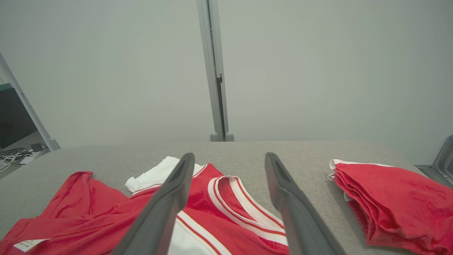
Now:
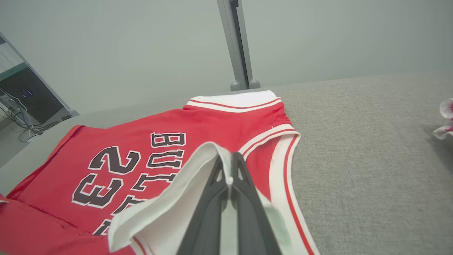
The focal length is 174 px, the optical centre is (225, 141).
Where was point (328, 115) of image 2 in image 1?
hidden
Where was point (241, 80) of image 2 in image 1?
[219, 132]
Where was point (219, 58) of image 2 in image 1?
[204, 114]
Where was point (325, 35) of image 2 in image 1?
[281, 108]
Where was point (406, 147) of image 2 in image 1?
[313, 184]
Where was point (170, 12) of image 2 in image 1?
[170, 77]
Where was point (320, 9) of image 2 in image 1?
[277, 92]
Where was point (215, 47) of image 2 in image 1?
[201, 105]
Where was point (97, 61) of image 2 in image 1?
[95, 101]
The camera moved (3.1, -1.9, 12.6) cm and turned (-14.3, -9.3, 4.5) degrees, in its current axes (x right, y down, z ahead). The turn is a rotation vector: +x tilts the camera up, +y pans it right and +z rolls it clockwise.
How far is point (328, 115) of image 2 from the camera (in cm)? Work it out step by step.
In image 1: hidden, so can't triangulate
Depth by eye ≈ 23.1 cm
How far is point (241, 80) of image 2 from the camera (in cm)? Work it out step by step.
In image 1: (219, 132)
Lens distortion: small
Without the rotation = (219, 132) rotated by (14.3, 9.3, -4.5) degrees = (245, 86)
Parallax in y = 86 - 80 = 6 px, too small to triangulate
Depth by eye ≈ 67.5 cm
